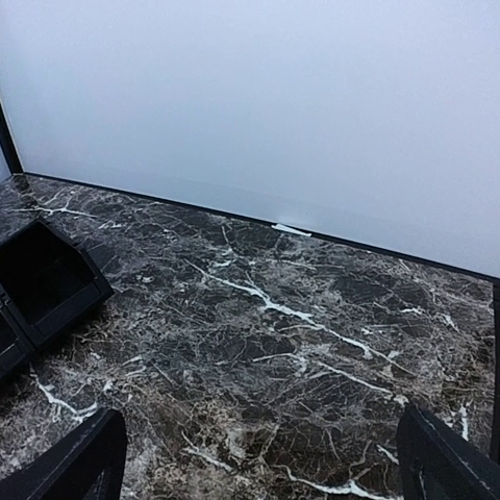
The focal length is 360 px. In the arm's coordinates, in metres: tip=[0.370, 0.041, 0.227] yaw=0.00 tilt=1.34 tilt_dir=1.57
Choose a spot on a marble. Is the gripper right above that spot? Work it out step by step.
Marble: pixel (261, 354)
Spot straight below the gripper: below the picture
Error right in the picture ≈ -0.003 m
Error up in the picture ≈ 0.179 m
Picture right, in the arm's axes = (cos(yaw), sin(yaw)) = (cos(0.00), sin(0.00)) = (1.000, 0.000)
Picture up, in the arm's axes = (-sin(yaw), cos(yaw)) = (0.000, 1.000)
Move = error right × picture right + error up × picture up = -0.003 × (1.000, 0.000) + 0.179 × (0.000, 1.000) = (-0.003, 0.179) m
Target = tip + move = (0.370, 0.041) + (-0.003, 0.179) = (0.367, 0.220) m
Distance to move = √((-0.003)² + 0.179²) = 0.179 m
Lined up (within 0.02 m)? 0.179 ≥ 0.02, so no
